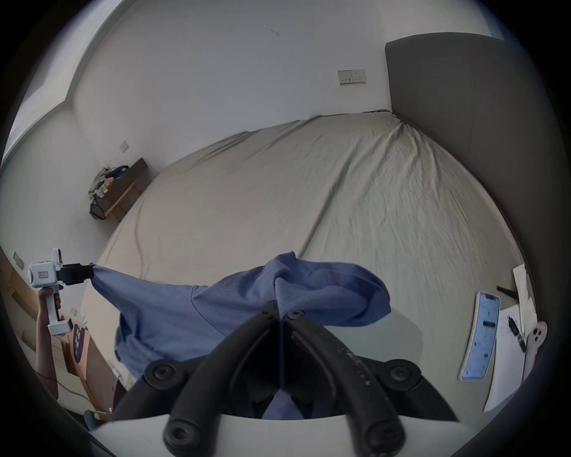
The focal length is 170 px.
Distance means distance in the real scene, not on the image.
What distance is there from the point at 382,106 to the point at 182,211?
4.345 ft

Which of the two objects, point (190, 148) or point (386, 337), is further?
point (190, 148)

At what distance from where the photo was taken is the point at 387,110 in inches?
32.43

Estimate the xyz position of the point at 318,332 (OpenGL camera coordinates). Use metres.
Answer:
(0.015, -0.049, -0.069)

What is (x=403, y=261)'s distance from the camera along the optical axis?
26.0 centimetres

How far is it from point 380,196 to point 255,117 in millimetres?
1055

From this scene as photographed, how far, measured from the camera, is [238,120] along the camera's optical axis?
40.76 inches

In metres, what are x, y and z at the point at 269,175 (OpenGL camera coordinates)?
(-0.057, 0.189, -0.571)

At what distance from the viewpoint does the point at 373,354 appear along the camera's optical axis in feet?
0.58

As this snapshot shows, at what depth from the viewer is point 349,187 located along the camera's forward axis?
0.42m

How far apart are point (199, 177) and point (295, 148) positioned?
1.674ft

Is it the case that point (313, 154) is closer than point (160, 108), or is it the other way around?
point (313, 154)

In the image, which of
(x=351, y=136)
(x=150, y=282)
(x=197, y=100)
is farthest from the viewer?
(x=197, y=100)

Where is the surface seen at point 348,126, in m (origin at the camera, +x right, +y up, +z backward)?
(0.321, 0.529, -0.729)

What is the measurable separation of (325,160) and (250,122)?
0.83 metres

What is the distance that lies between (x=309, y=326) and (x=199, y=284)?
354 millimetres

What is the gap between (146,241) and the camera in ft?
1.81

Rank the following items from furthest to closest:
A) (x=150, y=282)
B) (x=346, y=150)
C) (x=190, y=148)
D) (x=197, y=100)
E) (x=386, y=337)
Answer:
(x=190, y=148) → (x=197, y=100) → (x=346, y=150) → (x=150, y=282) → (x=386, y=337)

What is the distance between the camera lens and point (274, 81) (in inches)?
31.79

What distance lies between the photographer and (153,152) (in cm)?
122.8

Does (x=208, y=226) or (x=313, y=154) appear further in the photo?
(x=313, y=154)

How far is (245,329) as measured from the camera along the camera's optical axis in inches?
2.82

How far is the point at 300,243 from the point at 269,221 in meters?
0.11
